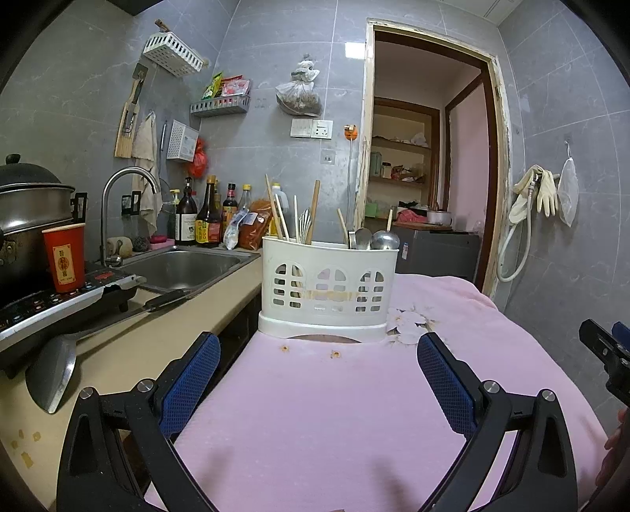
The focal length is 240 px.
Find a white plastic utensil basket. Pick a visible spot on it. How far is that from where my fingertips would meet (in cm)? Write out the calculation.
Where the fingertips would meet: at (316, 328), depth ≈ 13.1 cm
White plastic utensil basket: at (318, 288), depth ≈ 29.8 cm
Forward = object depth - fingertip depth = 29.8 - 13.1 = 16.7 cm
Right of the fingertips ≈ 0.3 cm
Down from the fingertips ≈ -0.6 cm
Distance = √(forward² + right² + down²) = √(16.7² + 0.3² + (-0.6)²) = 16.7 cm
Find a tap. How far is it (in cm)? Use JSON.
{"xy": [114, 260], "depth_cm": 43.7}
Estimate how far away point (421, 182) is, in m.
2.074
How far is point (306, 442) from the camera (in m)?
0.151
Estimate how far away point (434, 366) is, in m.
0.088
